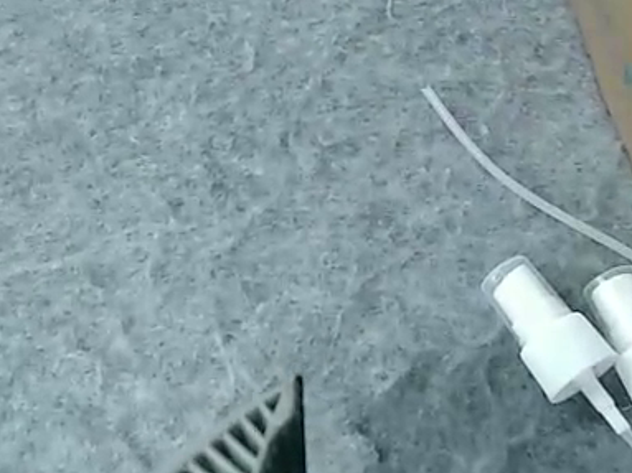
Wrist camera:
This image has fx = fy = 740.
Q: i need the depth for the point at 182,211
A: about 24.1 cm
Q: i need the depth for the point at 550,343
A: about 18.2 cm
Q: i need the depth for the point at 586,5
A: about 22.7 cm
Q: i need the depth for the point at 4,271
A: about 24.6 cm
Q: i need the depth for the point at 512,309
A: about 19.2 cm
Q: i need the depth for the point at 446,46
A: about 25.0 cm
